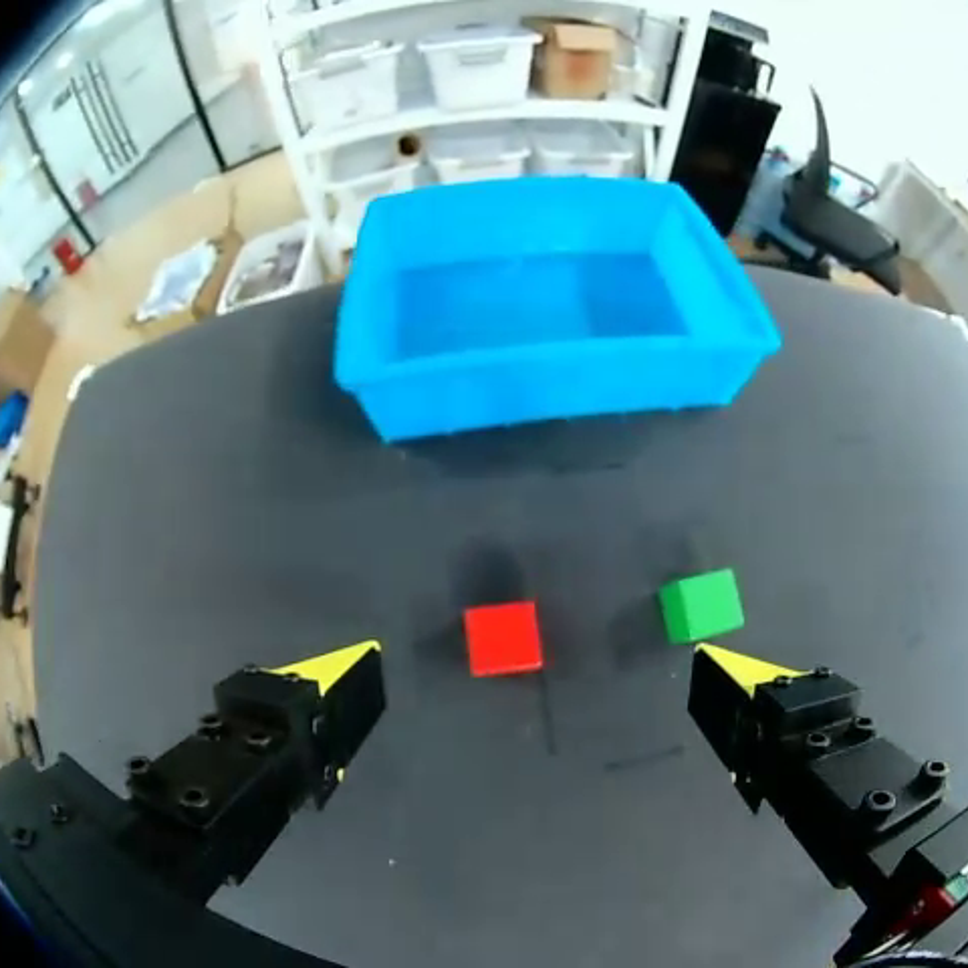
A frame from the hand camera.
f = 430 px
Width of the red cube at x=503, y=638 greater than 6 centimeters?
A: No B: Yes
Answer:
A
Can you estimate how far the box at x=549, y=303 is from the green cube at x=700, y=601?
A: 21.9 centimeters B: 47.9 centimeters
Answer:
A
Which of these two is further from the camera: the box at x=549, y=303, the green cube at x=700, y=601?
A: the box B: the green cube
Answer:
A
